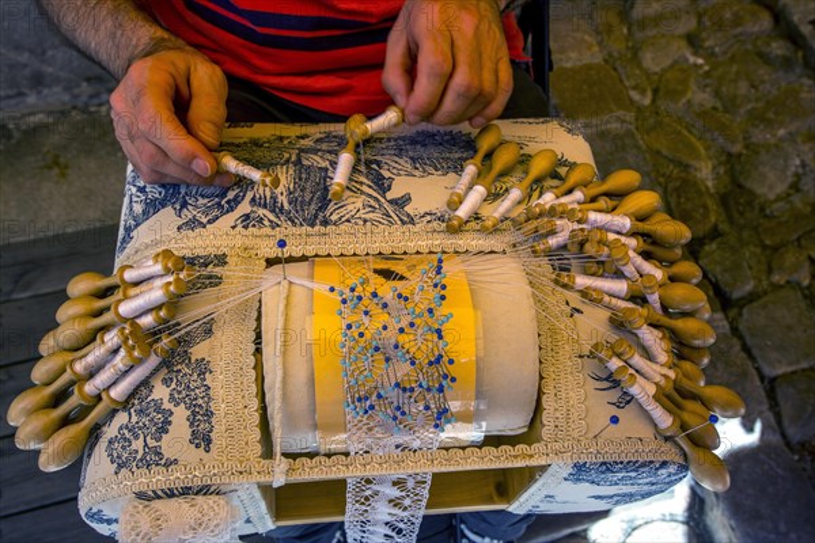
- In this picture, how far from the camera is the wooden bobbin at x=109, y=403? Report lengths in centimetres.
= 69.9
- Give an estimate of the distance between the wooden bobbin at x=109, y=403 and pixel x=470, y=240. Report lengths in centimetres.
= 27.2
- How far is pixel x=363, y=200 away from pixel x=444, y=401? Report lengths in centimetres.
= 15.8
- closer one? pixel x=318, y=61 / pixel x=470, y=240
= pixel x=470, y=240
- Pixel x=444, y=401 is how far from the camera? Report lengths in centimetres.
= 69.3
